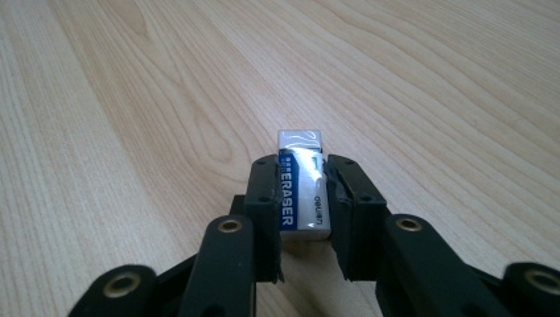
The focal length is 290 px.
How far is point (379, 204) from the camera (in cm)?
6.7
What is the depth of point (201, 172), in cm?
12.1
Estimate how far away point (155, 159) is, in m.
0.124
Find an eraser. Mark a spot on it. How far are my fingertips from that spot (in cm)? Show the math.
Where the fingertips would meet: pixel (302, 175), depth: about 11.2 cm
Eraser: pixel (303, 189), depth: about 8.6 cm
Ahead = object depth - fingertip depth = 8.6 - 11.2 = -2.6 cm
Right of the fingertips: about -0.2 cm
Down from the fingertips: about 0.3 cm
Straight-line distance = sqrt(ahead^2 + right^2 + down^2) = sqrt((-2.6)^2 + (-0.2)^2 + 0.3^2) = 2.6 cm
